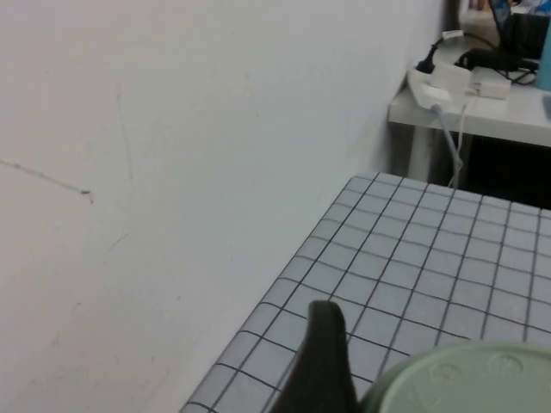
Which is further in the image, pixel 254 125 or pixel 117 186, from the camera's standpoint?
pixel 254 125

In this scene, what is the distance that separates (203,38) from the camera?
37.6 centimetres

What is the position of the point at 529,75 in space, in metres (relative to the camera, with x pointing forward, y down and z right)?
(1.038, -0.269, 0.495)

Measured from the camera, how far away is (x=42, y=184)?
28.1 cm

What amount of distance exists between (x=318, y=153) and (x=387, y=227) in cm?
16.7

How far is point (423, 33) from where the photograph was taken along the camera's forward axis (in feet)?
3.215

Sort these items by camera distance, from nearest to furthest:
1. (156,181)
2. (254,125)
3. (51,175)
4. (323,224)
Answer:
1. (51,175)
2. (156,181)
3. (254,125)
4. (323,224)

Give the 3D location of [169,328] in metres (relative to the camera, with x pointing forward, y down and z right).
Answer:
(0.433, 0.096, -0.089)

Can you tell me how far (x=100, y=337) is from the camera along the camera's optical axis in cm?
35.7

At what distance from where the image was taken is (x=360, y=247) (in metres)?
0.700

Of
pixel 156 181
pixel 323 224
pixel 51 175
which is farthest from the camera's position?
pixel 323 224

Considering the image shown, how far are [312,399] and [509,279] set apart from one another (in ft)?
2.043

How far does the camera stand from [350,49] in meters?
0.661

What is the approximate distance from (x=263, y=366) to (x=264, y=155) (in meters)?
0.208

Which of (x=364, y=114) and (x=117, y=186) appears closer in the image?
(x=117, y=186)

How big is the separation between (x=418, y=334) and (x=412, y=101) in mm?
516

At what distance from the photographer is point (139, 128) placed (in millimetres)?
339

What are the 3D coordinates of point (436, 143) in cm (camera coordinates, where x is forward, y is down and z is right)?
(94.2, -12.3, 28.3)

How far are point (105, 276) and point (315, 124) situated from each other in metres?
0.347

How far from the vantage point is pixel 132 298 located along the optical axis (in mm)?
378

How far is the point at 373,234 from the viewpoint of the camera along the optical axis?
2.389 feet

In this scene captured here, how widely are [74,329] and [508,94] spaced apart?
88.9 cm

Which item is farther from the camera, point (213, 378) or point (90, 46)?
point (213, 378)
